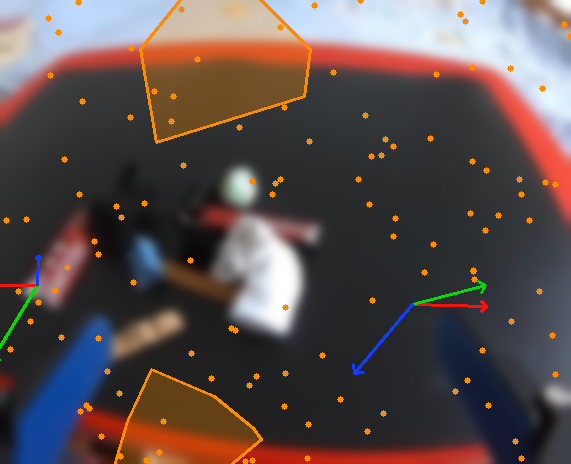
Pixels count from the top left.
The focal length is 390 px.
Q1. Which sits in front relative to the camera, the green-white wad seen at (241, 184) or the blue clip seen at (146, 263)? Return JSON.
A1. {"answer": "blue clip"}

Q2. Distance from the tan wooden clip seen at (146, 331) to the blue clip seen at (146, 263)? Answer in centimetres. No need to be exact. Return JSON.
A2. {"answer_cm": 5}

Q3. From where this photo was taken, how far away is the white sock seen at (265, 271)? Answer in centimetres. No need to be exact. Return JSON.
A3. {"answer_cm": 22}

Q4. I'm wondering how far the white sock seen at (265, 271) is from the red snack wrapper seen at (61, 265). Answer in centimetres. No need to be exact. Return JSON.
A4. {"answer_cm": 15}

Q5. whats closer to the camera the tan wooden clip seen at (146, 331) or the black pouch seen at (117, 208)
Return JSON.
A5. {"answer": "tan wooden clip"}

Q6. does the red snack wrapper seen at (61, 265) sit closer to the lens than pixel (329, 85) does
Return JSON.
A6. {"answer": true}

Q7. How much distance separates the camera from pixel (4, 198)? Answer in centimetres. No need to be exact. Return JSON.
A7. {"answer_cm": 30}

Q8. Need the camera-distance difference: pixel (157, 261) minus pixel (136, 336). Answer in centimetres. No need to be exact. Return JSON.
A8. {"answer_cm": 3}

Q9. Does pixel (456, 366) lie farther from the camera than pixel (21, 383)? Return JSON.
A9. {"answer": true}

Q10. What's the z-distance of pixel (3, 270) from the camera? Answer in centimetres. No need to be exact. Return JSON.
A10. {"answer_cm": 25}

